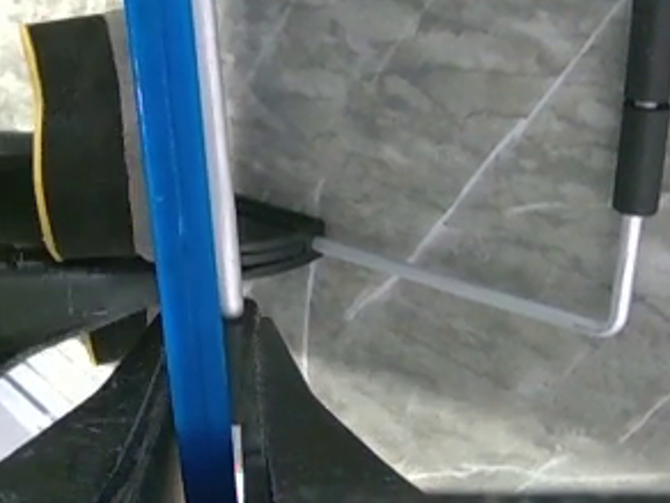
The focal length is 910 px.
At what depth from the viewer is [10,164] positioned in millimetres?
140

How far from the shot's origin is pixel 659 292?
9.18 inches

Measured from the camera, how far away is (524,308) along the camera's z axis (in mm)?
260

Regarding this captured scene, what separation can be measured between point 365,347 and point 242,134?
0.273 feet

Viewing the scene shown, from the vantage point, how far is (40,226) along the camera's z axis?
139 millimetres

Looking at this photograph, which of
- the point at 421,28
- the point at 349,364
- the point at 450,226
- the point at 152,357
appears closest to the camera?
the point at 152,357

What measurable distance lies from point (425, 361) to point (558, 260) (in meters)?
0.063

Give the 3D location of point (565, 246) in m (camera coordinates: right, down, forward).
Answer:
(0.060, -0.001, 0.244)

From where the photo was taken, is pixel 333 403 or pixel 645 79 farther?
pixel 333 403

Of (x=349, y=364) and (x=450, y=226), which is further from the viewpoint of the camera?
(x=349, y=364)

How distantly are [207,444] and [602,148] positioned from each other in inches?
6.17

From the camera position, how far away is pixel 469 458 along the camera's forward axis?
297 mm

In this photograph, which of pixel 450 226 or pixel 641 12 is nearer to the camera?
pixel 641 12

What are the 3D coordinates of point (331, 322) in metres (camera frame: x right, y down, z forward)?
(-0.002, 0.024, 0.313)

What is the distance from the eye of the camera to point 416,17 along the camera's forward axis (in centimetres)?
24.5

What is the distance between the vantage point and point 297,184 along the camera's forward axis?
296 mm

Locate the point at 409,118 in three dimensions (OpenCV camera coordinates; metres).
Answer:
(0.021, -0.038, 0.259)

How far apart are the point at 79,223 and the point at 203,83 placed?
5.6 centimetres

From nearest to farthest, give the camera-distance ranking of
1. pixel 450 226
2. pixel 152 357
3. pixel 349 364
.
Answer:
pixel 152 357, pixel 450 226, pixel 349 364

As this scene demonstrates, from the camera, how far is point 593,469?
10.53 inches

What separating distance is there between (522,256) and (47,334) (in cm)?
14.7

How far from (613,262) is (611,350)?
2.6 cm

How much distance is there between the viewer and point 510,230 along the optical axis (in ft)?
0.829
